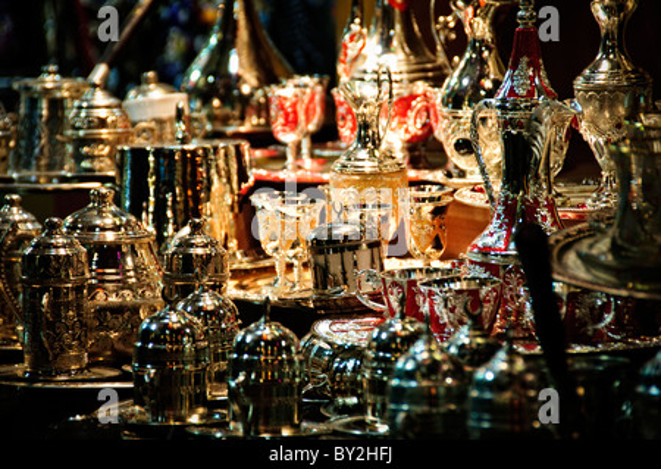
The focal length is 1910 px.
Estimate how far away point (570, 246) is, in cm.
137.2
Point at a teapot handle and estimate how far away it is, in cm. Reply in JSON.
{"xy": [479, 149], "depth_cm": 160.2}
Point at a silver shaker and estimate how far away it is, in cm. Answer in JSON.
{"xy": [55, 303], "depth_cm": 163.6}
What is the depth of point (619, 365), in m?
1.374
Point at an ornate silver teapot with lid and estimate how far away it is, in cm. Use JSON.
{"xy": [116, 274], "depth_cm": 174.5}
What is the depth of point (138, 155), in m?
1.959
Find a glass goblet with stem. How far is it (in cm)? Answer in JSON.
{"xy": [288, 118], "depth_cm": 226.0}
